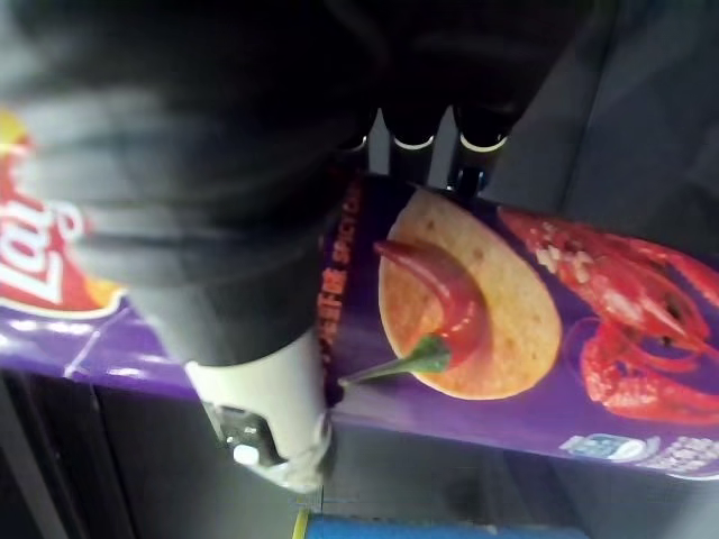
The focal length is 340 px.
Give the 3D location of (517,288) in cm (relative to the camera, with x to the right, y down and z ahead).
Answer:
(4.5, 0.2, 9.2)

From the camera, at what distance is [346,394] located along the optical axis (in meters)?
0.09

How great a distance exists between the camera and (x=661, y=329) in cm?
9.4

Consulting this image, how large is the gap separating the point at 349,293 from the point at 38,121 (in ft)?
0.21

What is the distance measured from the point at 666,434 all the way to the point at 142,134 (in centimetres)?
14.2

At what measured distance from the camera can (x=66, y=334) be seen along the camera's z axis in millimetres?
80

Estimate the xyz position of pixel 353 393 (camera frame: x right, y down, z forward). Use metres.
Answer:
(0.001, 0.029, 0.089)

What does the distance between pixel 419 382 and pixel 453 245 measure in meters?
0.04

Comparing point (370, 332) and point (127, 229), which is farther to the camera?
point (370, 332)

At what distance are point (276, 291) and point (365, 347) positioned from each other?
3.4 cm

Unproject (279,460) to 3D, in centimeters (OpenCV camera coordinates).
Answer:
(-1.7, 4.3, 8.2)

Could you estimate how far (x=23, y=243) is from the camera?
0.07 m

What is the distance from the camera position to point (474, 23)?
0.06 metres

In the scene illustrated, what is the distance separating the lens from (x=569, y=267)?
95 mm

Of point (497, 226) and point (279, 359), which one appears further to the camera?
point (497, 226)

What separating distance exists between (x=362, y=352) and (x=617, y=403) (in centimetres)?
7.2

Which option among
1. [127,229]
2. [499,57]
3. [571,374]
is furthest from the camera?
[571,374]

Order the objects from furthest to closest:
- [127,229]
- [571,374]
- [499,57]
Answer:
1. [571,374]
2. [499,57]
3. [127,229]

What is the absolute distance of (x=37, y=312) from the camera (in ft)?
0.26

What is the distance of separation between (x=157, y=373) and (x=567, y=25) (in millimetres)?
117

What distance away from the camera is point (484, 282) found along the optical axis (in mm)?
91

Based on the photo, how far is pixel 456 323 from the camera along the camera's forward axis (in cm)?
8.8

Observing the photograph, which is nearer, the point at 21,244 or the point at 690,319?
the point at 21,244
